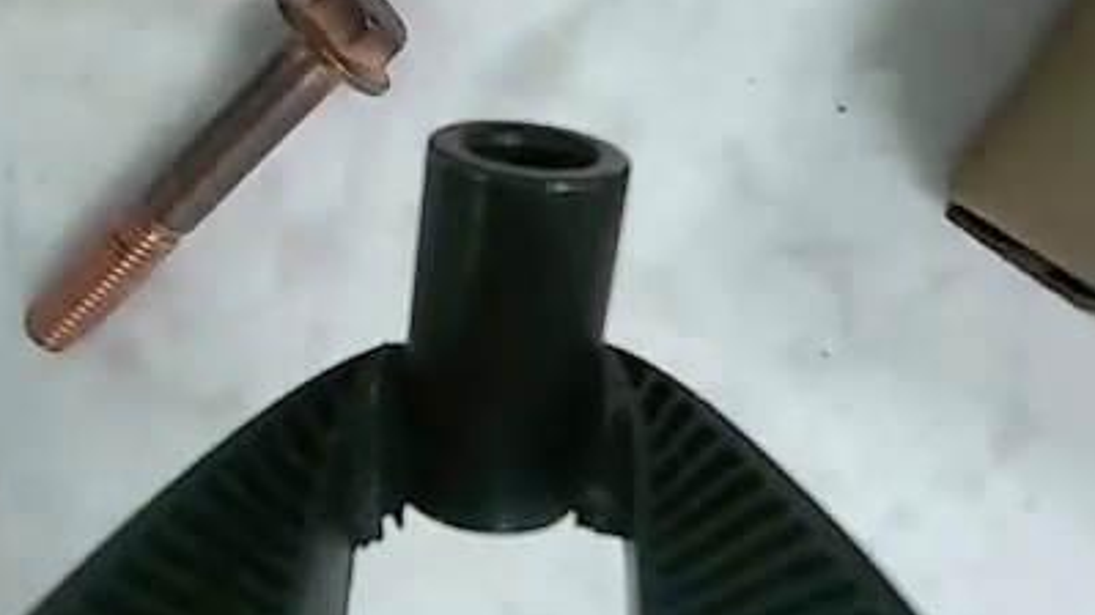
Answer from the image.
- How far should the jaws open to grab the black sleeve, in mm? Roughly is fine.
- 18 millimetres.
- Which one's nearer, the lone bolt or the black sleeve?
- The black sleeve.
